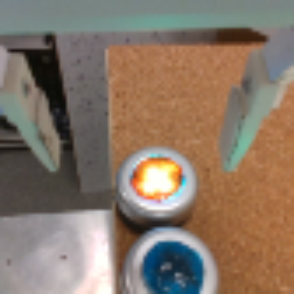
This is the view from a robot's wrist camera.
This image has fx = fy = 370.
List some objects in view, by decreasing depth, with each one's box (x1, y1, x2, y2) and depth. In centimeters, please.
1. metal plate: [56, 32, 217, 192]; 115.5 cm
2. metal plate: [0, 210, 116, 294]; 72.9 cm
3. silver metal can: [116, 147, 200, 228]; 28.3 cm
4. silver metal can: [119, 228, 217, 294]; 24.7 cm

